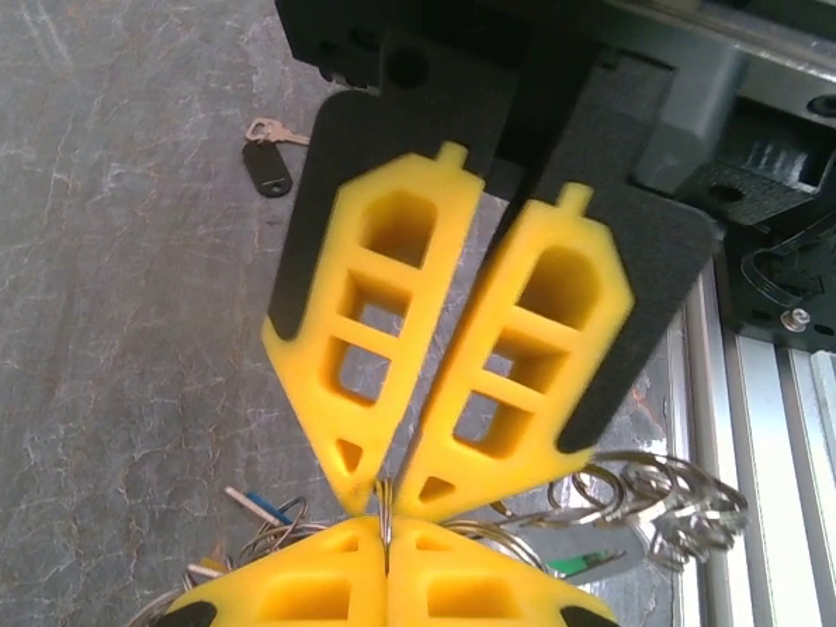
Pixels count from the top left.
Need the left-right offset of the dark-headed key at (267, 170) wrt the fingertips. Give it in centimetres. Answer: 7.4 cm to the left
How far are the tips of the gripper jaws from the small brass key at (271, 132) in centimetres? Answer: ~32.2 cm
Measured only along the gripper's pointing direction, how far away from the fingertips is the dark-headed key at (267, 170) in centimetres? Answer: ~27.9 cm
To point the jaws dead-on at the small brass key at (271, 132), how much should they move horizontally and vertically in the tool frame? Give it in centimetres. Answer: 7.6 cm to the left, then 3.6 cm up
